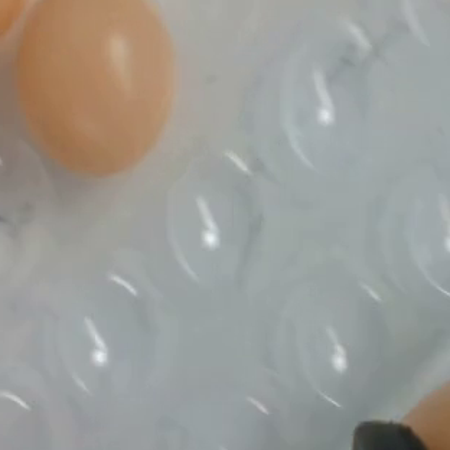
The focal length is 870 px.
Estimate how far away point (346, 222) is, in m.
0.260
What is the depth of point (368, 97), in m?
0.257
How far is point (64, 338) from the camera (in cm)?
26.7
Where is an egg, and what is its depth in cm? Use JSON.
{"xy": [97, 59], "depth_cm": 21.6}
